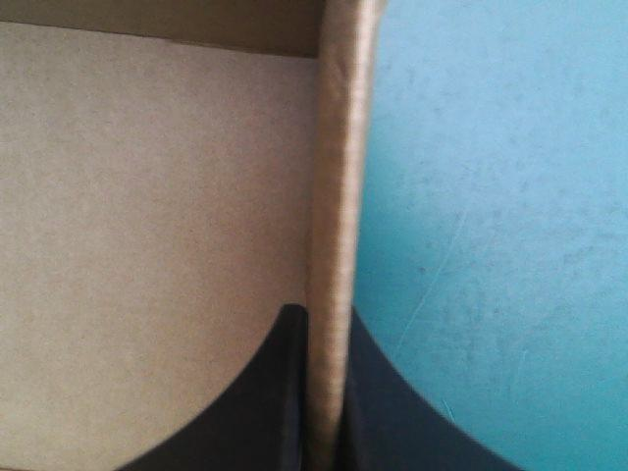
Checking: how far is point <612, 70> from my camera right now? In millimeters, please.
About 167 mm
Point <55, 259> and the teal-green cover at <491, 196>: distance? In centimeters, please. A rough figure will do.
About 16 cm
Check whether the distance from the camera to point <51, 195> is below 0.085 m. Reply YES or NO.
NO
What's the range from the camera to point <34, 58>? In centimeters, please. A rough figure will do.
About 17 cm
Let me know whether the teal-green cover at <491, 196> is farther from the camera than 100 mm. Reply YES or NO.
YES
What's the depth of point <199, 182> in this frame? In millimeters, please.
About 175 mm
